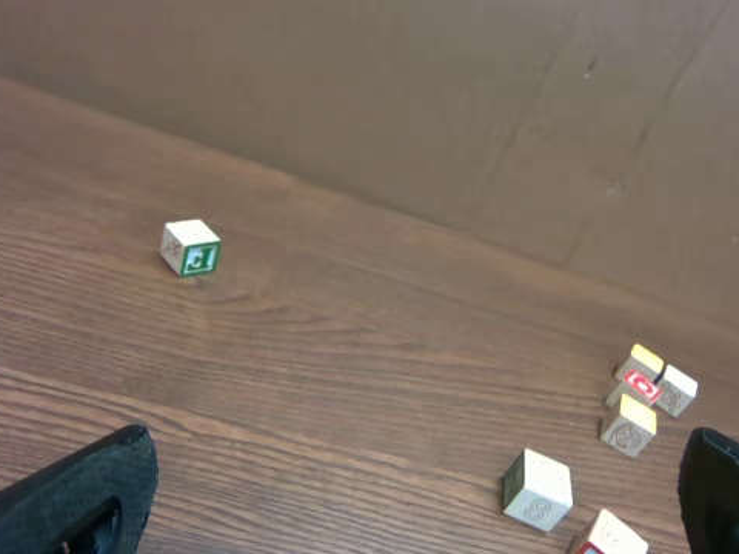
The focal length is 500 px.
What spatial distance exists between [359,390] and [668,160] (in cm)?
48.6

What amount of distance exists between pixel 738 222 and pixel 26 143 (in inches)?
31.38

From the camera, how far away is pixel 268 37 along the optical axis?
1.794ft

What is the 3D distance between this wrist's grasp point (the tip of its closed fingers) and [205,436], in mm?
214

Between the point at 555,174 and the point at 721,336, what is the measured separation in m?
0.332

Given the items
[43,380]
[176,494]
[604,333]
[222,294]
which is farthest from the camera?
[604,333]

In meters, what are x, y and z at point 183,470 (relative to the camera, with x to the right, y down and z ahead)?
(-0.093, 0.097, 0.259)

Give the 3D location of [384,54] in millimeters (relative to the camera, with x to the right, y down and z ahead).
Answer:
(17, -242, 544)

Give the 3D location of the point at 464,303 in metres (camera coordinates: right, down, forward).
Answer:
(0.094, 0.027, 0.487)

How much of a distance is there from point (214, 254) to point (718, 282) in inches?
25.86

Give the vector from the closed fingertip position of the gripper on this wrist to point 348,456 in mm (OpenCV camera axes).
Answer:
(-19, 72, 202)

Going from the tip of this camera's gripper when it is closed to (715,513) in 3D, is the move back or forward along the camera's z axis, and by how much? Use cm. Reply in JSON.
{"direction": "back", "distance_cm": 2.1}

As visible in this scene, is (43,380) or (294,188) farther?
(294,188)

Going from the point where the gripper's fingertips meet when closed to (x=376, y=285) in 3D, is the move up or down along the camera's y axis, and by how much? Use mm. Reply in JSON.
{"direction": "up", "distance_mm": 26}

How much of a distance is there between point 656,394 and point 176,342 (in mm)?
379

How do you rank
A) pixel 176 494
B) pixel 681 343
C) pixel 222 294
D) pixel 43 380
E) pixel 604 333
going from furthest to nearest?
pixel 681 343 > pixel 604 333 > pixel 222 294 > pixel 43 380 > pixel 176 494

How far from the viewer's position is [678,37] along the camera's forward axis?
1.667 feet

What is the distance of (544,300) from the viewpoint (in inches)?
21.76

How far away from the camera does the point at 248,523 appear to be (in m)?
0.246

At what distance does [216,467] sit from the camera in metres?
0.266

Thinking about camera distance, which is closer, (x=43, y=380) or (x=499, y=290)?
(x=43, y=380)

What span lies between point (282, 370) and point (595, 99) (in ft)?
1.510

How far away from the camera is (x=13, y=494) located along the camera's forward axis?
6.9cm

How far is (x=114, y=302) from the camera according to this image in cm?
34.1

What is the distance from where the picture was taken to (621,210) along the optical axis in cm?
61.1

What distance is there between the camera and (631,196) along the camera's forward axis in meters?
0.600
